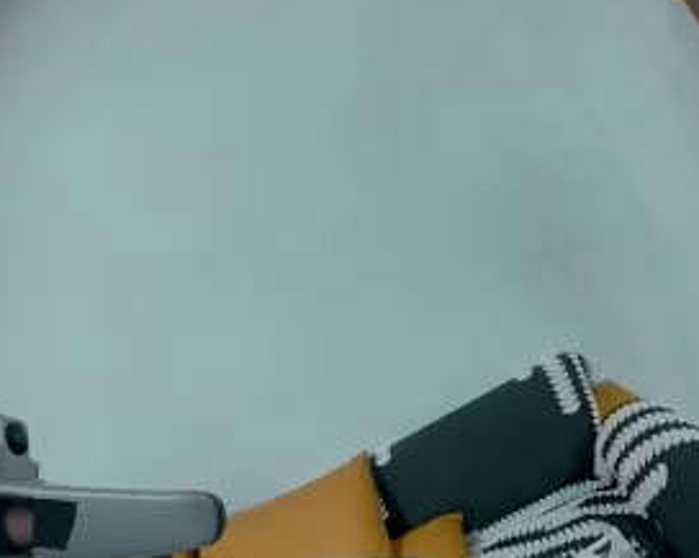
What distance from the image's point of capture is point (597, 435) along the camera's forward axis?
0.692 metres

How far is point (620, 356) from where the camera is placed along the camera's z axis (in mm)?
801

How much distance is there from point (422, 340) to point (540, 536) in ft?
1.655

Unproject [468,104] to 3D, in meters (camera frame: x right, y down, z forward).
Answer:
(0.257, -0.401, 0.845)

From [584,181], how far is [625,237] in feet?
0.542

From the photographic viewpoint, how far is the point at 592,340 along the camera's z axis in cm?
81.3

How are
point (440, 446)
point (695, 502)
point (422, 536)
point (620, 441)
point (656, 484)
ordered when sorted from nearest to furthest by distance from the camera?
1. point (695, 502)
2. point (656, 484)
3. point (620, 441)
4. point (422, 536)
5. point (440, 446)

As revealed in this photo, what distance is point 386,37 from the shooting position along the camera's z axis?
0.866 m

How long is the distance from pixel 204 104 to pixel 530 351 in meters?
0.987

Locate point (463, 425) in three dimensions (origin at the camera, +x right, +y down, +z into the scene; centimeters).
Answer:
(26.8, 33.9, 83.8)

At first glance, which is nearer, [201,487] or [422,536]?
[422,536]

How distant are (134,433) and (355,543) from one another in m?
0.738

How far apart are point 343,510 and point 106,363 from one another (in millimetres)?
788

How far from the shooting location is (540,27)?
2.647ft

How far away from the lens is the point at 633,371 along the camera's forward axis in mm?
795

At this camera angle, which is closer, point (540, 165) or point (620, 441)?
point (620, 441)

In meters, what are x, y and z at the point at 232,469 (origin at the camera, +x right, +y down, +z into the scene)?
(-0.336, 0.509, 0.972)

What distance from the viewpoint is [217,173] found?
37.12 inches

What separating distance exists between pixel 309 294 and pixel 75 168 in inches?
30.49

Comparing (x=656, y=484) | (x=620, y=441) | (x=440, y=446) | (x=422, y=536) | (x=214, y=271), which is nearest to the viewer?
(x=656, y=484)

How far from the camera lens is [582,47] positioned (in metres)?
0.793

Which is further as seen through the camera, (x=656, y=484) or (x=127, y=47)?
(x=127, y=47)

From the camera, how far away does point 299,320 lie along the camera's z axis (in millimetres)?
925
